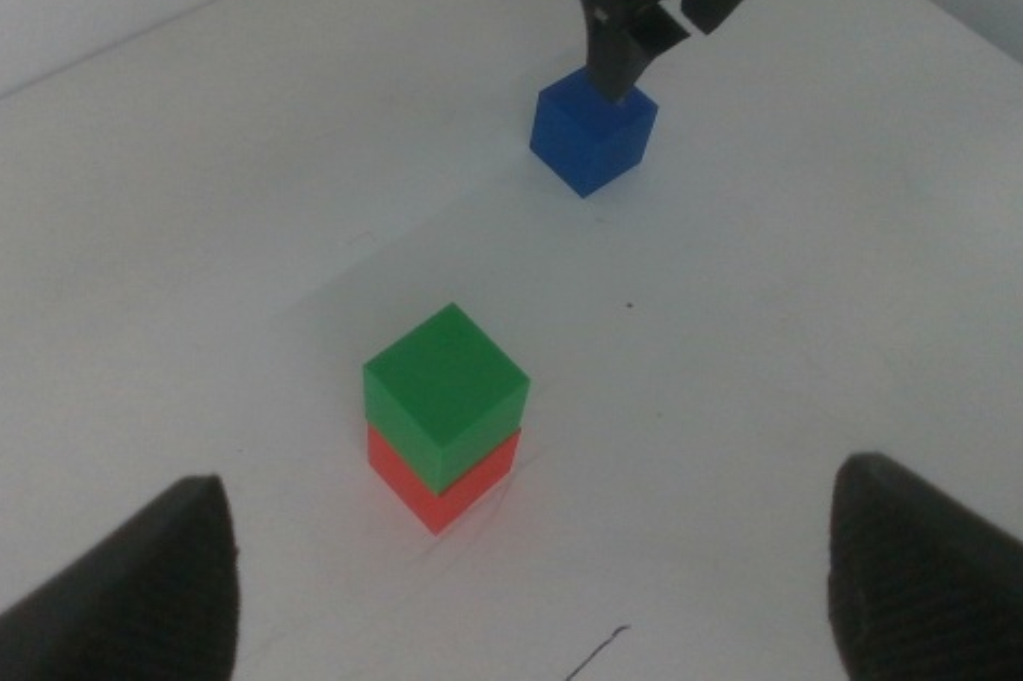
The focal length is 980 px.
Seen from the camera, the blue cube seen at <591, 130> lies at a depth of 0.568 meters.
Seen from the camera, the green cube seen at <444, 381> lies at a depth of 0.401 meters.
The green cube seen at <444, 381> is approximately 0.062 meters in width.
